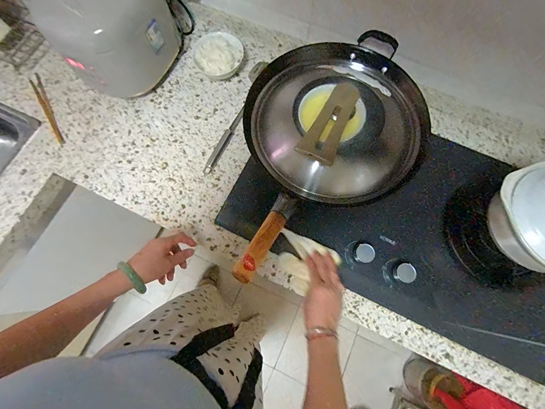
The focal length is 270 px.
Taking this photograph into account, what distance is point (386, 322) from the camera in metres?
0.555

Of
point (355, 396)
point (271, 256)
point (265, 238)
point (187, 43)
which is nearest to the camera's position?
point (265, 238)

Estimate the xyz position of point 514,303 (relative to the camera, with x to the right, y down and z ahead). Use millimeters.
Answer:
(496, 202, 546)

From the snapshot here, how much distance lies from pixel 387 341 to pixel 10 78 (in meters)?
1.679

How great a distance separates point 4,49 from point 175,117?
1.648ft

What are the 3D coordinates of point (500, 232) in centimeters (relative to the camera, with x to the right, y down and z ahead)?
(46.1, 5.7, 53.9)

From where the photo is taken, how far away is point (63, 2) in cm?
59.5

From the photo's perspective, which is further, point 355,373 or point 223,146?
point 355,373

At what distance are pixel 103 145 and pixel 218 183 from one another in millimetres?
310

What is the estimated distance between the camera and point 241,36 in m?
0.765

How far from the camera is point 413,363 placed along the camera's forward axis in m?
1.201

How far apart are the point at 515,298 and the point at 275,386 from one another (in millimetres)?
1008

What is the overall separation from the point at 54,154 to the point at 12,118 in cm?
15.9

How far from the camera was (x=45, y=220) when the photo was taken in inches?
26.93

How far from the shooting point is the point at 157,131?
2.221ft

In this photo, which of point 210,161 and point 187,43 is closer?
point 210,161

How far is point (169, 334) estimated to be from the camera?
460 millimetres

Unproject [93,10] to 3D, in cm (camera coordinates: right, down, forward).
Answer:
(-42.7, -46.3, 63.2)

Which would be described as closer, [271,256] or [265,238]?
[265,238]

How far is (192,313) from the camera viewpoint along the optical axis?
619mm

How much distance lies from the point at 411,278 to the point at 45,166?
88.4 centimetres

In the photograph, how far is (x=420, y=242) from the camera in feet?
1.932

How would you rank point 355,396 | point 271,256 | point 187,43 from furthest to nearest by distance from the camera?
point 355,396 > point 187,43 > point 271,256
